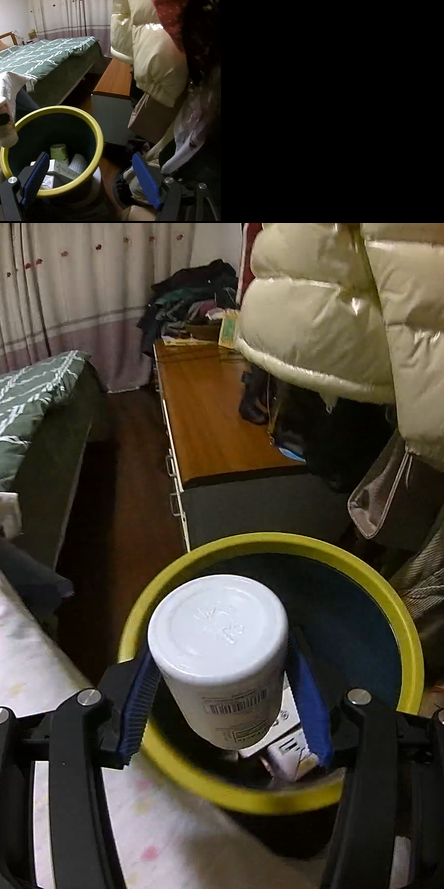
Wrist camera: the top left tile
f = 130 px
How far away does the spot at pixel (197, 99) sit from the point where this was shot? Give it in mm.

I'd estimate 141 millimeters.

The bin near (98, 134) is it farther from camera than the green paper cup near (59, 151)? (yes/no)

no

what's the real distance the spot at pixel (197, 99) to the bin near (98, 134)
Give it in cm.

Roughly 19.1 centimeters.

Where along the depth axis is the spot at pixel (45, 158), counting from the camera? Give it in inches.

The camera is 3.6 inches from the spot at pixel (45, 158).

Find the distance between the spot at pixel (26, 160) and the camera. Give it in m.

Its depth is about 0.264 meters.

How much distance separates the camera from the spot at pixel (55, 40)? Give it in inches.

It's 73.2 inches away.

